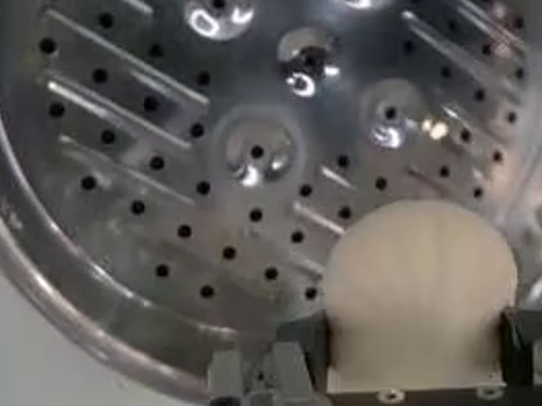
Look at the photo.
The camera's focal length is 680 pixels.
What's the depth of the point at x=229, y=306 in this frame? [m] Number only.
Answer:
0.350
how far away is the point at x=44, y=301 from the point at x=314, y=116
[m] Number only.
Answer:
0.152
Which sits further from the lens, the point at x=44, y=301 or the point at x=134, y=54?
Answer:
point at x=134, y=54
Tell me the distance between the camera and the point at x=314, y=116. [m] Number only.
Answer:
0.343
does the camera sit more than 0.8 m from the point at x=99, y=83
True or false?
Answer:
False
If you stretched a string from the point at x=134, y=54 straight to the point at x=99, y=83, how long would it be? [m] Number only.
Answer:
0.020
Compute the depth of the point at x=102, y=95 in camera coordinates. [m] Number only.
Answer:
0.323
